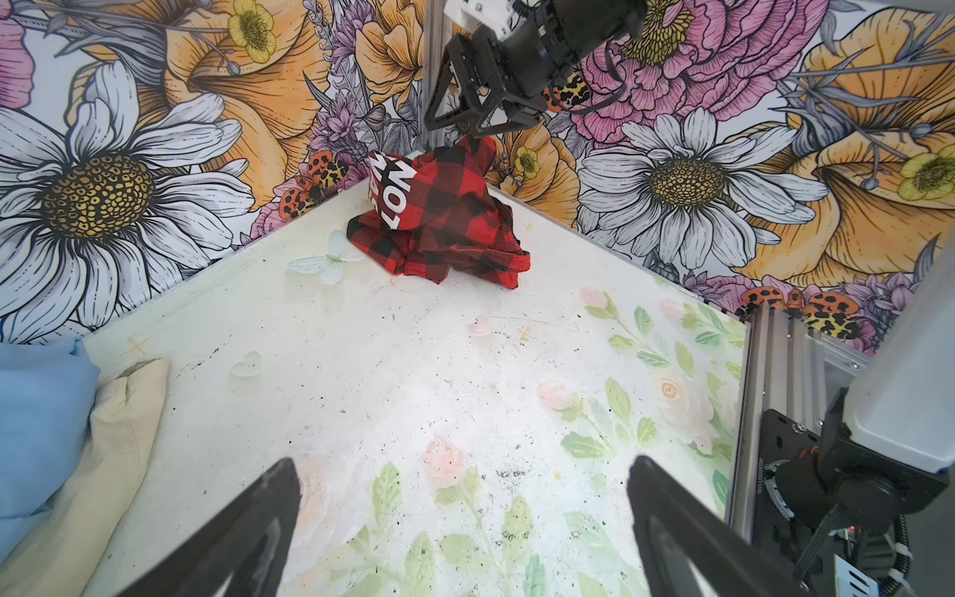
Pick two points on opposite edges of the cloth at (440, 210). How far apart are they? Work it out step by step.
Actual size ≈ 18.3 cm
Opposite edges: (435, 282), (446, 147)
Apparent size = √((446 − 435)² + (282 − 147)²) = 135 px
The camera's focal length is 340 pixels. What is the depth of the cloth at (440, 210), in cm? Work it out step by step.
Distance from the camera = focal length × actual size / apparent size = 340 × 18.3 / 135 = 46.1 cm
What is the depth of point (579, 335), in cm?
49.5
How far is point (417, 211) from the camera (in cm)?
46.5
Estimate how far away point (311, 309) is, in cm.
46.8
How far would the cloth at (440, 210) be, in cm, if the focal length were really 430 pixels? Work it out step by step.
Distance from the camera = focal length × actual size / apparent size = 430 × 18.3 / 135 = 58.3 cm
